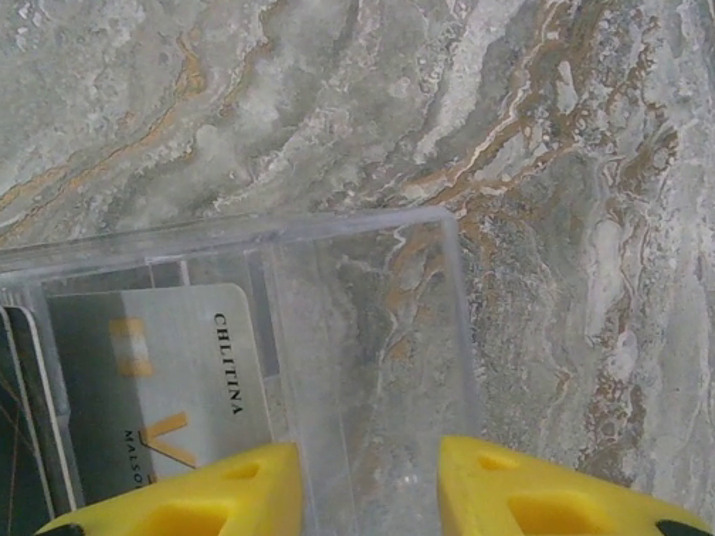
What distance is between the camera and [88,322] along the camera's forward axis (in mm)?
101

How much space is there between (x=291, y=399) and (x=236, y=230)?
4.9cm

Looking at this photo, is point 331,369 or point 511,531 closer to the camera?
point 511,531

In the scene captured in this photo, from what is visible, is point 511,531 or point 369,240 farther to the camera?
point 369,240

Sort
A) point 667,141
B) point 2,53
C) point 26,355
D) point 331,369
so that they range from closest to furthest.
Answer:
1. point 26,355
2. point 2,53
3. point 331,369
4. point 667,141

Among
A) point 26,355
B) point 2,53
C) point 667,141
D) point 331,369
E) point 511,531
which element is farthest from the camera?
point 667,141

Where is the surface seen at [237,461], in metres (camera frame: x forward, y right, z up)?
(0.083, -0.018, -0.029)

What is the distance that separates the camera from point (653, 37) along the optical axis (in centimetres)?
18.5

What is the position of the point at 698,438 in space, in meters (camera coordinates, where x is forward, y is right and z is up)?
(0.208, 0.129, -0.065)

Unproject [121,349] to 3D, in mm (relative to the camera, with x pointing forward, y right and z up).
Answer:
(100, -43, -15)

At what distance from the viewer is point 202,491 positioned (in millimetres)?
73

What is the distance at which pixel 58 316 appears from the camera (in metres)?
0.102

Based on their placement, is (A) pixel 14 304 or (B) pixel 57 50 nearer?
(A) pixel 14 304

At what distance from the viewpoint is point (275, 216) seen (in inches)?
5.79

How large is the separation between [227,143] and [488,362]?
0.333ft

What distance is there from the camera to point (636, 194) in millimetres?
188

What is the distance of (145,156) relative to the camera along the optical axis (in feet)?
0.444

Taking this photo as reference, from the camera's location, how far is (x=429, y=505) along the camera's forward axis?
171mm

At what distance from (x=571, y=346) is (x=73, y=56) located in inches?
6.56

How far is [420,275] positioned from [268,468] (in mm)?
92

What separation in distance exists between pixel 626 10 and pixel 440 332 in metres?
0.124

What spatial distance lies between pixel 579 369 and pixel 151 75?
0.158 metres

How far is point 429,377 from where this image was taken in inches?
6.56
